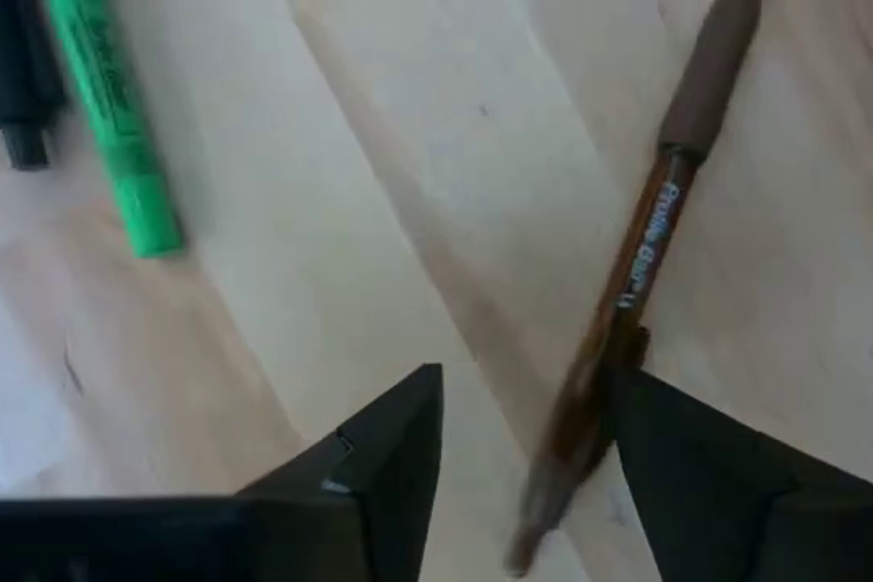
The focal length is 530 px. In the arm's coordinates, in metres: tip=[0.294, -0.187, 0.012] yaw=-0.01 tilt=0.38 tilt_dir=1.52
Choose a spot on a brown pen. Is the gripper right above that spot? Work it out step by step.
Brown pen: at (647, 275)
Where the gripper would land: (526, 383)
Gap right in the image ≈ 0.026 m
Gap up in the image ≈ 0.023 m
Image right, in the arm's axes = (cos(yaw), sin(yaw)) = (cos(-0.01), sin(-0.01)) = (1.000, -0.010)
Image up, in the arm's axes = (-sin(yaw), cos(yaw)) = (0.010, 1.000)
Move = gap right * image right + gap up * image up = 0.026 * (1.000, -0.010) + 0.023 * (0.010, 1.000) = (0.026, 0.023) m
Goal = tip + move = (0.294, -0.187) + (0.026, 0.023) = (0.320, -0.164) m
Distance to move = sqrt(0.026^2 + 0.023^2) = 0.035 m
Lined up (within 0.02 m)? 0.035 >= 0.02, so no
